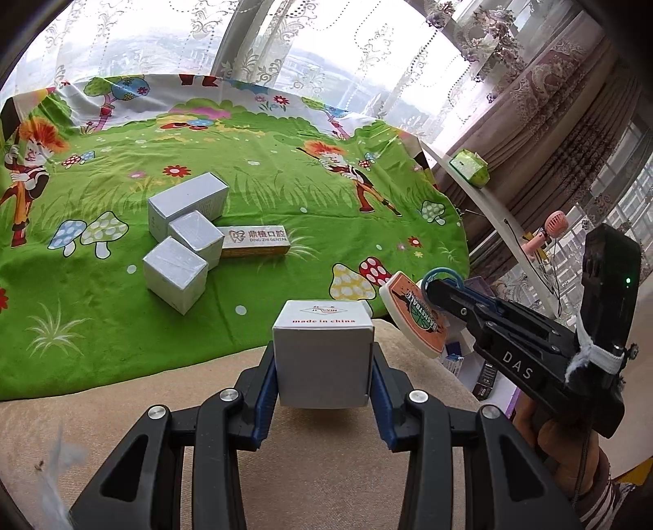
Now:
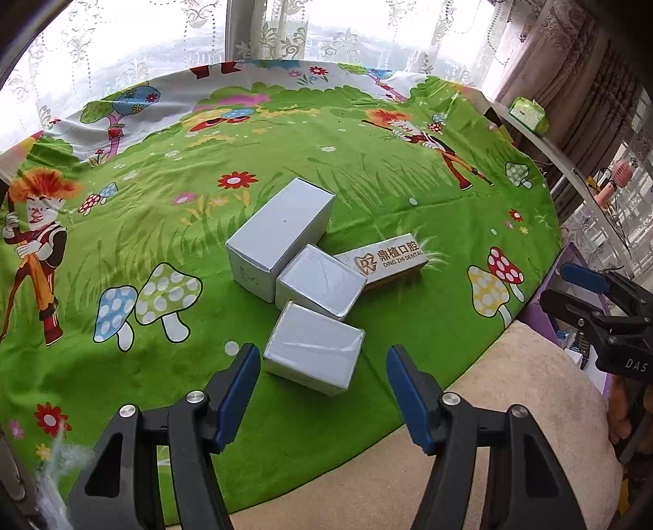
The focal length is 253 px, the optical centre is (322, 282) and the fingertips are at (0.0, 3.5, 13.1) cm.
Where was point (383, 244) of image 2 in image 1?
[257, 228]
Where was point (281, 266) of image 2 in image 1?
[174, 217]
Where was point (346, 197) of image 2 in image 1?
[248, 197]
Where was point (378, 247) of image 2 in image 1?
[251, 229]
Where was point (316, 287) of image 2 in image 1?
[189, 232]
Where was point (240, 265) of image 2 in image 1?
[152, 215]
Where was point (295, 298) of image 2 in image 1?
[173, 235]
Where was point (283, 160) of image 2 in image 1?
[215, 164]
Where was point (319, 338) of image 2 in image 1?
[177, 258]
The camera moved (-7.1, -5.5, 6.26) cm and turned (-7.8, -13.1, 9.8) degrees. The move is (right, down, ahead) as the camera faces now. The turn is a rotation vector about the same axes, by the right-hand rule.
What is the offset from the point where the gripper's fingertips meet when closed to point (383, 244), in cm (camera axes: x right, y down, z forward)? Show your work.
Match in image 1: (257, 228)
Lens distortion: too large to triangulate
Estimated depth ~ 19.5 cm
Right of the camera ~ 4.9 cm
Down from the camera ~ -3.0 cm
From the fingertips = (right, down, depth) - fingertips = (4.9, -3.0, 19.5) - (0.0, 3.5, 13.1) = (4.9, -6.5, 6.4) cm
Between the fingers? no
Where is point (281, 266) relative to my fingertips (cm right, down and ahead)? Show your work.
Match in image 1: (174, 217)
Lens distortion: too large to triangulate
Estimated depth ~ 14.8 cm
Right of the camera = (x - centre x) * depth / focal length = (281 - 322) * 14.8 / 253 = -2.4 cm
Down from the camera = (y - centre y) * depth / focal length = (266 - 282) * 14.8 / 253 = -0.9 cm
From the fingertips = (right, down, depth) - fingertips = (-2.4, -0.9, 14.8) - (0.0, 3.5, 13.1) = (-2.4, -4.4, 1.7) cm
Between the fingers? no
